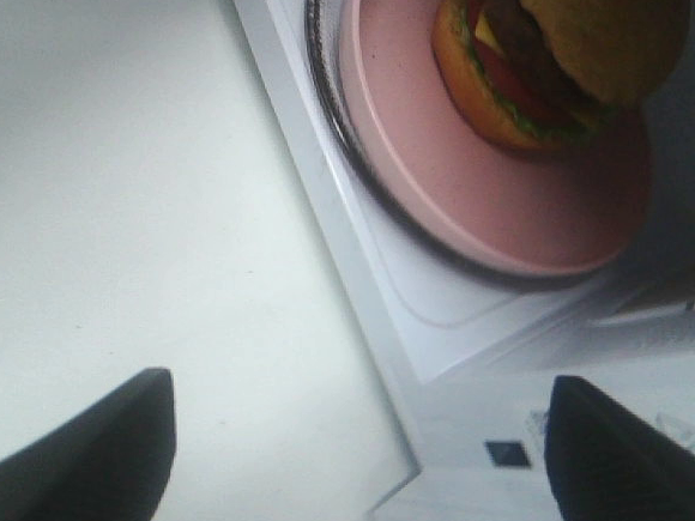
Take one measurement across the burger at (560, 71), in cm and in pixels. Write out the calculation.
True span ≈ 10.5 cm
Edge pixels: (441, 71), (671, 71)
Span in the image = 671 − 441 = 230 px
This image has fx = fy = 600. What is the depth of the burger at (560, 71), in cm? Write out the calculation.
Distance = focal length × true span / span in the image = 600 × 10.5 / 230 = 27.4 cm
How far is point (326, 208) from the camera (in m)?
0.284
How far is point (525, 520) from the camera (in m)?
0.204
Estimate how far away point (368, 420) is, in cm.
30.0
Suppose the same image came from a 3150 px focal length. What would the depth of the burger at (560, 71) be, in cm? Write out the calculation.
Distance = focal length × true span / span in the image = 3150 × 10.5 / 230 = 143.8 cm
